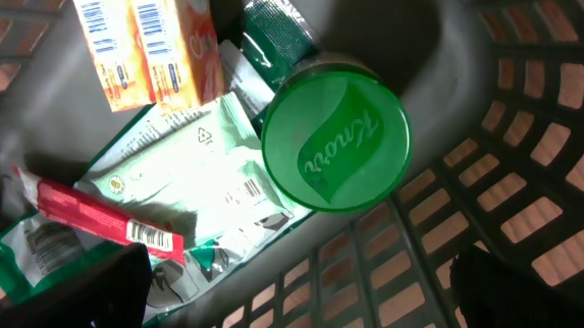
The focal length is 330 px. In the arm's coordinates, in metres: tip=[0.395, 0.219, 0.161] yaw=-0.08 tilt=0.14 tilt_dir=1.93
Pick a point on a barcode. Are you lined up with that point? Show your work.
Barcode: pixel (144, 234)
Spot straight below the gripper: (304, 179)
Offset right in the picture ≈ -0.106 m
Offset up in the picture ≈ -0.065 m
Picture right, in the arm's axes = (cos(yaw), sin(yaw)) = (cos(-0.08), sin(-0.08)) = (0.997, -0.080)
Picture up, in the arm's axes = (-sin(yaw), cos(yaw)) = (0.080, 0.997)
Move = offset right · picture right + offset up · picture up = -0.106 · (0.997, -0.080) + (-0.065) · (0.080, 0.997) = (-0.111, -0.056) m
Target = tip + move = (0.395, 0.219) + (-0.111, -0.056) = (0.284, 0.163) m
Length of the move = √((-0.111)² + (-0.056)²) = 0.124 m
Lined up (within 0.02 m)? 0.124 ≥ 0.02, so no
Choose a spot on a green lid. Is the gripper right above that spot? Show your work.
Green lid: pixel (335, 129)
Spot straight below the gripper: (304, 179)
Offset right in the picture ≈ 0.013 m
Offset up in the picture ≈ 0.022 m
Picture right, in the arm's axes = (cos(yaw), sin(yaw)) = (cos(-0.08), sin(-0.08)) = (0.997, -0.080)
Picture up, in the arm's axes = (-sin(yaw), cos(yaw)) = (0.080, 0.997)
Move = offset right · picture right + offset up · picture up = 0.013 · (0.997, -0.080) + 0.022 · (0.080, 0.997) = (0.015, 0.021) m
Target = tip + move = (0.395, 0.219) + (0.015, 0.021) = (0.410, 0.240) m
Length of the move = √(0.015² + 0.021²) = 0.026 m
Lined up (within 0.02 m)? 0.026 ≥ 0.02, so no
